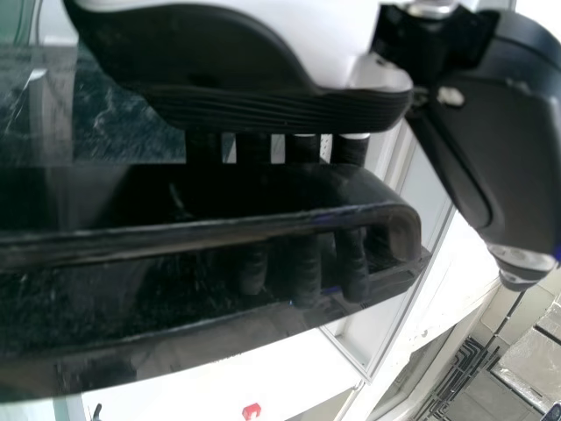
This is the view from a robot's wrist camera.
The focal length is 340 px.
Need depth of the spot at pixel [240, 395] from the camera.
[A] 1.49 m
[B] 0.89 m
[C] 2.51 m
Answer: [A] 1.49 m
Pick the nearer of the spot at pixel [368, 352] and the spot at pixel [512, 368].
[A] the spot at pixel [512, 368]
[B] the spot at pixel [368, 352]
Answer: [B] the spot at pixel [368, 352]
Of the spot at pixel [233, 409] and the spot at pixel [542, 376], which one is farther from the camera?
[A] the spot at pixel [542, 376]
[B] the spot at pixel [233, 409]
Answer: [A] the spot at pixel [542, 376]
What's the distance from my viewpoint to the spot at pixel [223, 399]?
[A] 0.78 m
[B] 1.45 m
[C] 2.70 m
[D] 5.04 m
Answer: [B] 1.45 m
